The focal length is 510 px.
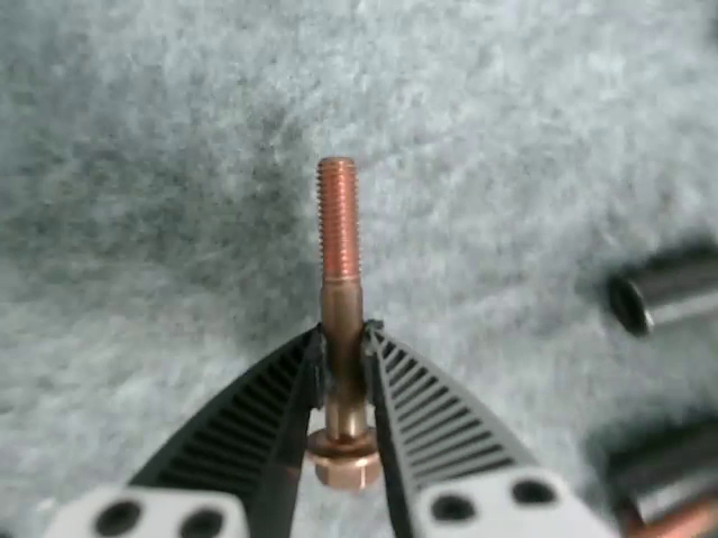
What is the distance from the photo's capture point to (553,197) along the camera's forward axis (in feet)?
0.44

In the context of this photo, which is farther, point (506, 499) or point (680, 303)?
point (680, 303)

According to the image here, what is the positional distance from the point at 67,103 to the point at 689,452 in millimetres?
189

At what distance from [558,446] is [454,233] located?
0.227 feet

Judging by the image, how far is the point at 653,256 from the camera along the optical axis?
0.14 m

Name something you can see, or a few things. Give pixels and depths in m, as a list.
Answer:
- copper bolt (339,258): 0.115 m

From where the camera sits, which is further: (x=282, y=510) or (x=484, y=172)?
(x=484, y=172)

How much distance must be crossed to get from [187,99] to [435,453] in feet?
0.35

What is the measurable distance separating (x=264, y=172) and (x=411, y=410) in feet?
0.24

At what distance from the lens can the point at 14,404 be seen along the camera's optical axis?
15.1 cm

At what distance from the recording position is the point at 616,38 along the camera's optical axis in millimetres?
125

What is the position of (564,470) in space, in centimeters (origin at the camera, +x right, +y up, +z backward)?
(6.0, -5.8, -14.7)

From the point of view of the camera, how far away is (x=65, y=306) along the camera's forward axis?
144 millimetres

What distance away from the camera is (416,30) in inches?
4.98

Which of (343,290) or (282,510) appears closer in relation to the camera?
(282,510)

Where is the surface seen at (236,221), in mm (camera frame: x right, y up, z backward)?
(-33, 13, -137)

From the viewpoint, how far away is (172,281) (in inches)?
5.57

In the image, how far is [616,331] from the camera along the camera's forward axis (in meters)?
0.14
